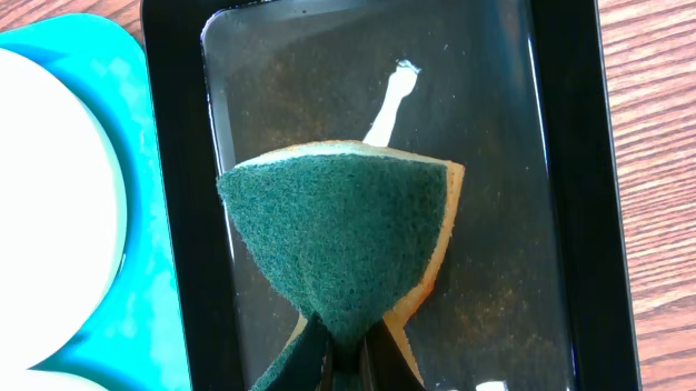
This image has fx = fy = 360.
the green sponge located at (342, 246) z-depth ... 82 millimeters.
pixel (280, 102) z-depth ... 193 millimeters.
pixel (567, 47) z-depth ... 153 millimeters.
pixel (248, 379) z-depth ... 200 millimeters.
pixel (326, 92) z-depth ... 189 millimeters.
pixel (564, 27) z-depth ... 154 millimeters.
